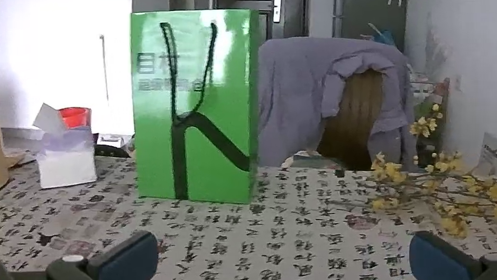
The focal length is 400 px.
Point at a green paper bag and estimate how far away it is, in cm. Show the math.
Position in the image: (196, 106)
Edges: (194, 10), (194, 200)
Span in the image = 200 - 10 = 190 px
Real span ~ 27.9 cm
Distance = focal length * real span / span in the image = 400 * 27.9 / 190 = 58.7 cm
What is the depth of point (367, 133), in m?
1.21
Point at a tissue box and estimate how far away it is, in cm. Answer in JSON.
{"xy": [66, 158], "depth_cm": 59.2}
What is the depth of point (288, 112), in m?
1.22
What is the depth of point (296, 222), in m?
0.54
